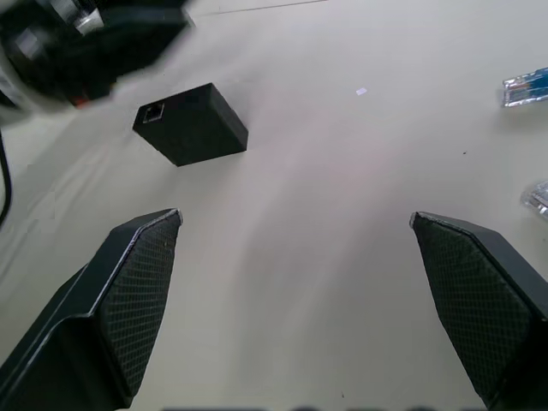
Any box in view? Yes or no?
Answer: Yes
Depth reading at the spot at pixel (98, 143)?
Answer: 12.1in
What's the depth to the plug at pixel (527, 85)?
Answer: 5.5in
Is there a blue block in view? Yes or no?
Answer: No
